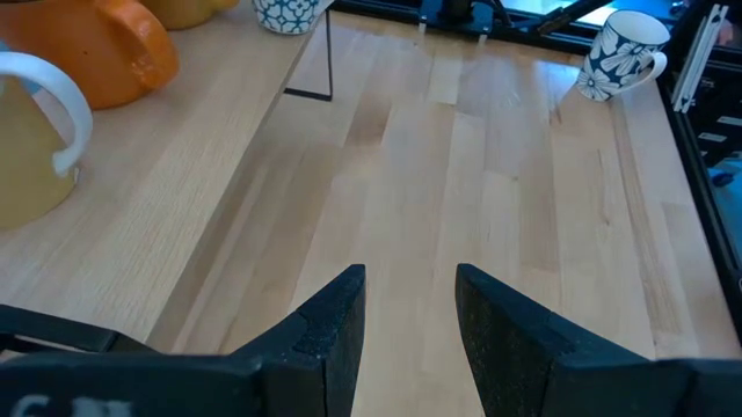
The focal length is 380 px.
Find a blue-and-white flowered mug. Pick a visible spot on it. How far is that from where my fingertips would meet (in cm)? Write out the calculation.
Where the fingertips would meet: at (409, 278), depth ≈ 11.0 cm
Blue-and-white flowered mug: at (632, 38), depth ≈ 49.9 cm
Forward = object depth - fingertip depth = 49.9 - 11.0 = 38.9 cm
Right of the fingertips ≈ 33.7 cm
Down from the fingertips ≈ -25.3 cm
Distance = √(forward² + right² + down²) = √(38.9² + 33.7² + (-25.3)²) = 57.3 cm
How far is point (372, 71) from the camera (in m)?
0.596
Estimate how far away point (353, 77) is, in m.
0.585
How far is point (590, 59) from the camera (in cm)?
56.1
